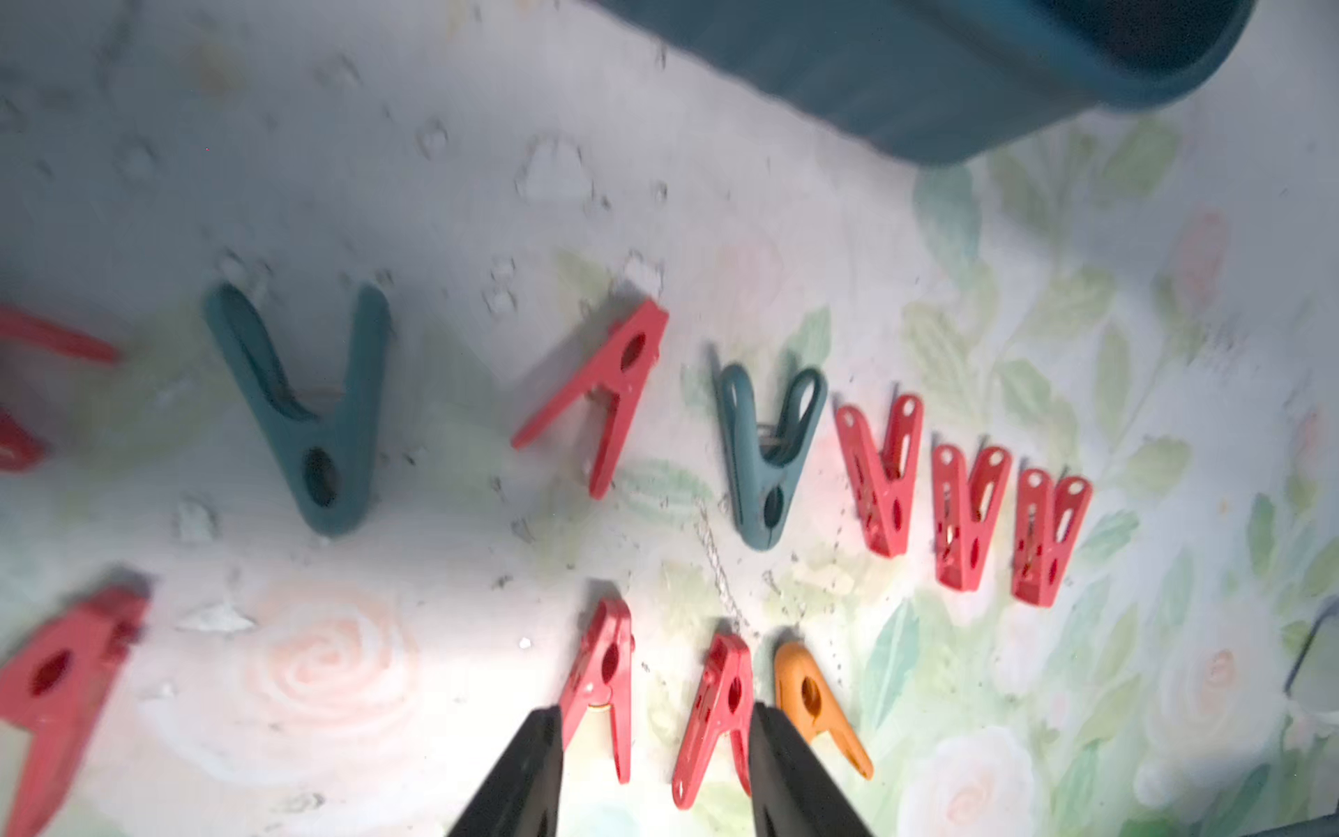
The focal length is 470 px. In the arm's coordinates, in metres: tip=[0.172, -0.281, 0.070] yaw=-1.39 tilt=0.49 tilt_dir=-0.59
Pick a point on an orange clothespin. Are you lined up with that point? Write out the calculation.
Orange clothespin: at (820, 702)
Where the gripper would land: (592, 588)
Gap right in the picture ~ 0.079 m
Gap up in the picture ~ -0.047 m
Picture right, in the arm's axes = (cos(yaw), sin(yaw)) = (cos(-1.39), sin(-1.39)) = (0.180, -0.984)
Picture up, in the arm's axes = (-sin(yaw), cos(yaw)) = (0.984, 0.180)
Move = gap right * picture right + gap up * picture up = 0.079 * (0.180, -0.984) + (-0.047) * (0.984, 0.180) = (-0.032, -0.086) m
New position = tip + move = (0.172, -0.281) + (-0.032, -0.086) = (0.140, -0.367) m
Length of the move = sqrt((-0.032)**2 + (-0.086)**2) = 0.092 m
Lined up (within 0.02 m)? 0.092 >= 0.02, so no
